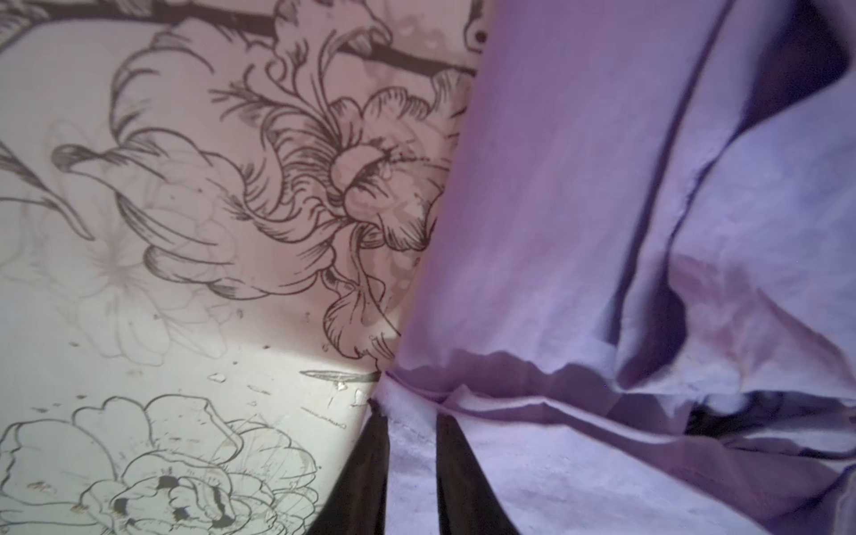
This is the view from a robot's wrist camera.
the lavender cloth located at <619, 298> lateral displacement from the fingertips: Right: 6.6 centimeters
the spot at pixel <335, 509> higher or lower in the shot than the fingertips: Lower
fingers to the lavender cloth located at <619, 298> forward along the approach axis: 1.9 centimeters
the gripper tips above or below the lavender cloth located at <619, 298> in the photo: Below
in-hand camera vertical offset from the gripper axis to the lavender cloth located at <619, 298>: Up: 3.5 centimeters
